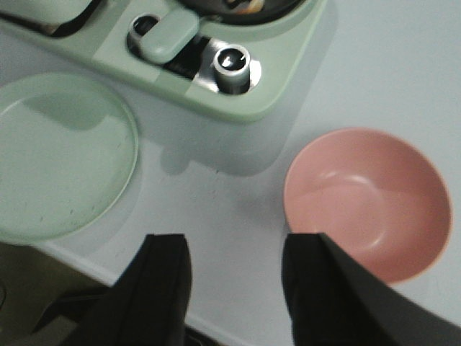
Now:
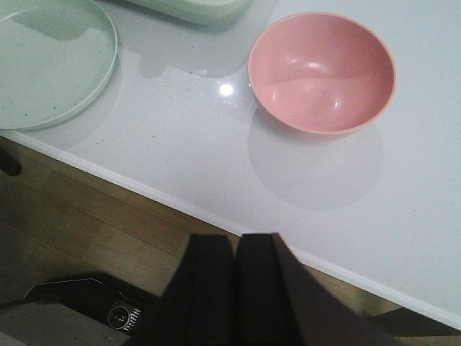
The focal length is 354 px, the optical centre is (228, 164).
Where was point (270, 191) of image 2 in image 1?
hidden
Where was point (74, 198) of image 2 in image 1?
hidden
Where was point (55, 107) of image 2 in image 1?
[70, 214]
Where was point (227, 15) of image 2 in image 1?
[257, 118]
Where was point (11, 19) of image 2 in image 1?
[23, 104]
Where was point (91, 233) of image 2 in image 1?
hidden
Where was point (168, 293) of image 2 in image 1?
on the gripper
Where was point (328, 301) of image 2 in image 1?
on the gripper
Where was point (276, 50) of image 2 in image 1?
[311, 162]
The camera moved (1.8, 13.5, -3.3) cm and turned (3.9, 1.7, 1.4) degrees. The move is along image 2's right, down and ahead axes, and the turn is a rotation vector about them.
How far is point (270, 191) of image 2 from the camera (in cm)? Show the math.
In image 1: hidden, so can't triangulate
Depth: about 34.4 cm
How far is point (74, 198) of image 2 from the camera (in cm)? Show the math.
In image 1: hidden, so can't triangulate
Depth: about 119.8 cm
